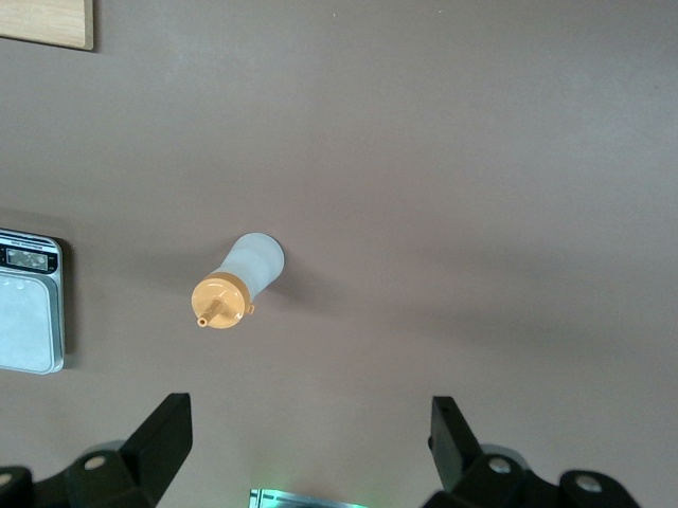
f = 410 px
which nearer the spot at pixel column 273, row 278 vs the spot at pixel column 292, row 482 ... the spot at pixel column 273, row 278
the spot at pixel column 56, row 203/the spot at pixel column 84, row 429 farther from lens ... the spot at pixel column 84, row 429
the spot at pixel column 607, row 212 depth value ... 19.9 inches
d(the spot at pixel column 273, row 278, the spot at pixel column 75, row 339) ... 12.9 inches
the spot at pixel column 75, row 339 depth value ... 23.5 inches
